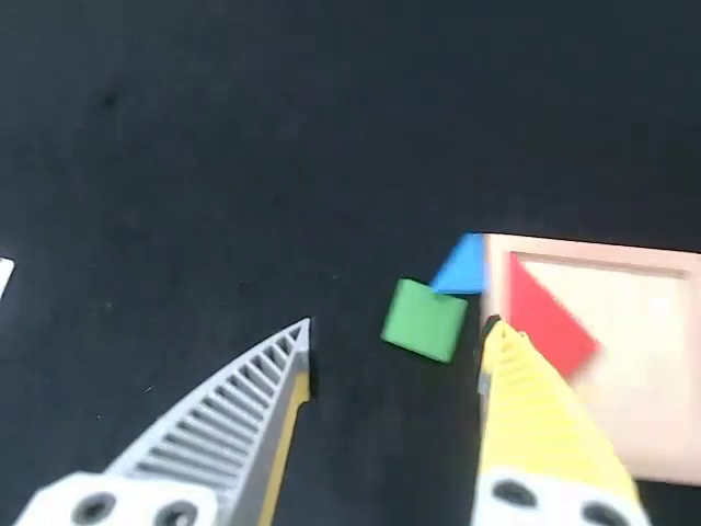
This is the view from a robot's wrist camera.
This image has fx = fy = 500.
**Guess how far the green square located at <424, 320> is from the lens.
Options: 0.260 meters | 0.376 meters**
0.260 meters

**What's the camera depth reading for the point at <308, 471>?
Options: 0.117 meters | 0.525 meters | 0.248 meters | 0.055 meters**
0.248 meters

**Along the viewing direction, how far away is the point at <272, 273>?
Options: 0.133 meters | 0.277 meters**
0.277 meters

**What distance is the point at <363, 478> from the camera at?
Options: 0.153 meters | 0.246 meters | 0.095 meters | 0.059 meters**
0.246 meters

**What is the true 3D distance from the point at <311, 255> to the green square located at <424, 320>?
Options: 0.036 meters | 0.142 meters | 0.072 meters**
0.072 meters

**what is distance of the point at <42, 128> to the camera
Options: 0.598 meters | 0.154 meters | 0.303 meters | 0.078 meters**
0.303 meters

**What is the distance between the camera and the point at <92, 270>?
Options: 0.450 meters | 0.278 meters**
0.278 meters

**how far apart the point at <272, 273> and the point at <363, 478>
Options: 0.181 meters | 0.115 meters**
0.115 meters

